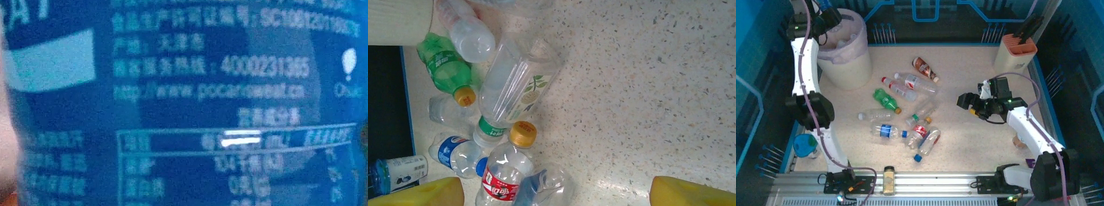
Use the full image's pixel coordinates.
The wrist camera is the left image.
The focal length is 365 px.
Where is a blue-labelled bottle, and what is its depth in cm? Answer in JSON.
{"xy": [189, 109], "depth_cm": 5.1}
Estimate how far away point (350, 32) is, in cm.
6.0
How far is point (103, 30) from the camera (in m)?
0.05
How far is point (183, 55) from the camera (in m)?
0.05
